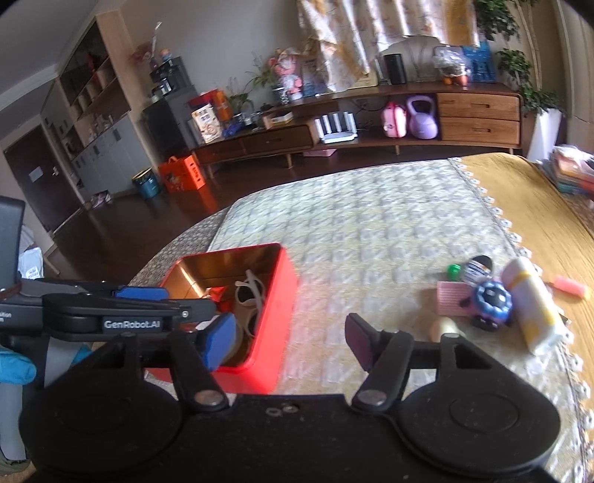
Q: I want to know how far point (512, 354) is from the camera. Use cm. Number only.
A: 20.1
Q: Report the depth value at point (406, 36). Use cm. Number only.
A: 115.6
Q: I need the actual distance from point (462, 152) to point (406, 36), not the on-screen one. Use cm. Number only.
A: 79.0
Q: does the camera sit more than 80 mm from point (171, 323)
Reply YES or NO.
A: YES
